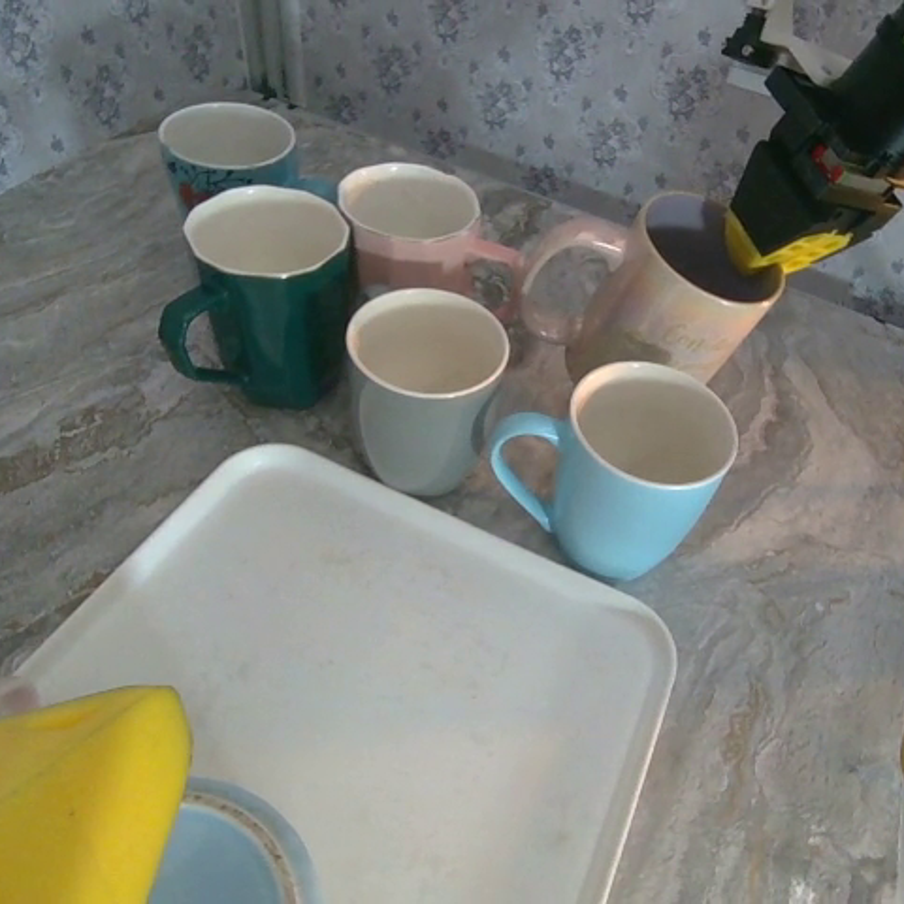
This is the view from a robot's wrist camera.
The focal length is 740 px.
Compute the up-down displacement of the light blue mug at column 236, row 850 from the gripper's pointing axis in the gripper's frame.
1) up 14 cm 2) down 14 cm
2

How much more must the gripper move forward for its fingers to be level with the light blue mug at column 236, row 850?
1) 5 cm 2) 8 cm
2

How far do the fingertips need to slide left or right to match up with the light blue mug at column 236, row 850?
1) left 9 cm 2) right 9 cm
1

